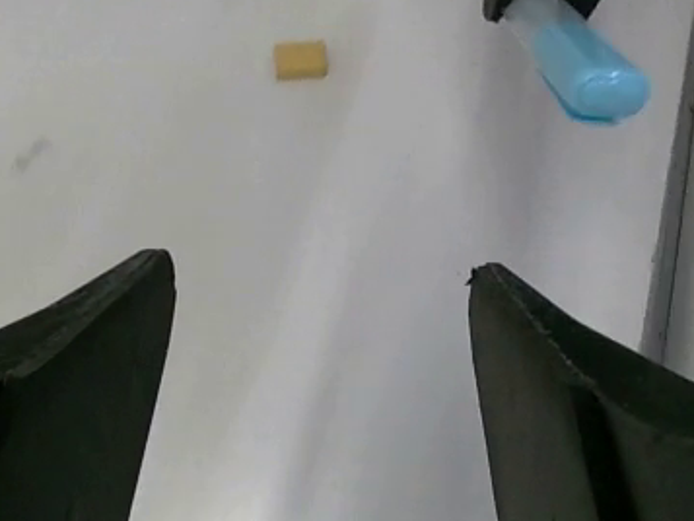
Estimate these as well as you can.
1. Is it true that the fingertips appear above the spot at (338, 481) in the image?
yes
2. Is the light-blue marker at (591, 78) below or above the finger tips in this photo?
above
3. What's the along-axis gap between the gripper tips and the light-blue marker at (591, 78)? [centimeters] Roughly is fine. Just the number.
8
